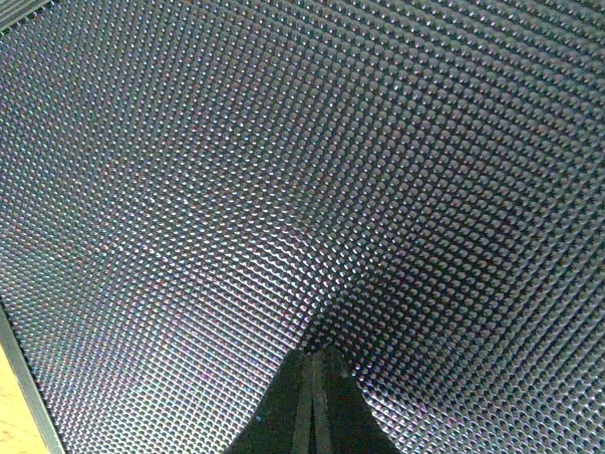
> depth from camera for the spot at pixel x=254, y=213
10.1 cm
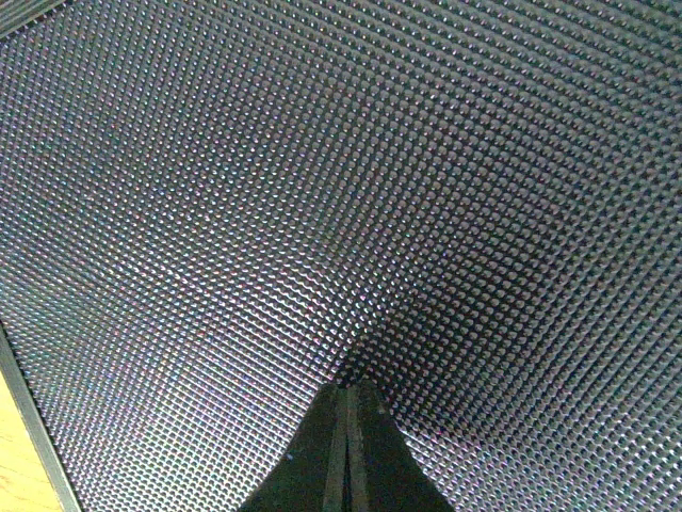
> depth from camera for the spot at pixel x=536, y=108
8.0 cm
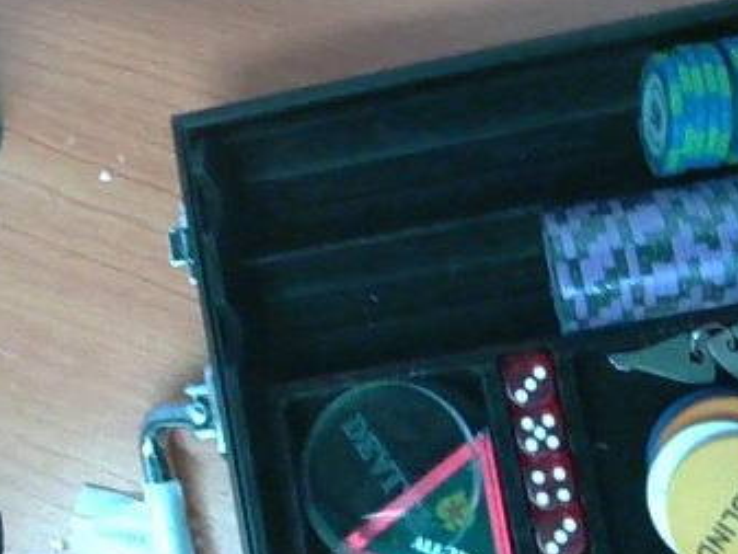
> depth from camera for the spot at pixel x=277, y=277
30.3 cm
